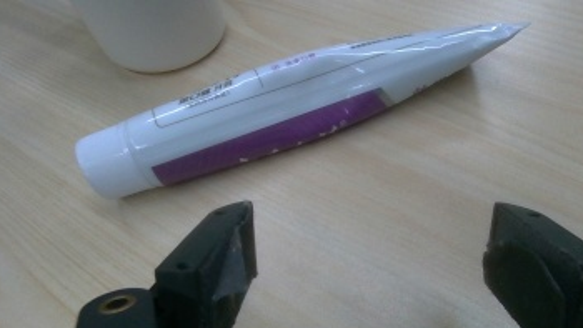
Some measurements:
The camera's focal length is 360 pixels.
### With the gripper opened to 2 centimeters, will the tube fit between the fingers?
A. No B. Yes
A

### How do the white cup and the tube compare, which is closer to the camera?
A. the tube B. the white cup
A

### How long does the tube measure from end to end?
A. 12.7 centimeters B. 19.2 centimeters
B

### In three-dimensional space, how far apart are the tube @ (282,104) and the white cup @ (155,35)?
A. 27.5 centimeters B. 15.1 centimeters C. 8.4 centimeters D. 49.8 centimeters
C

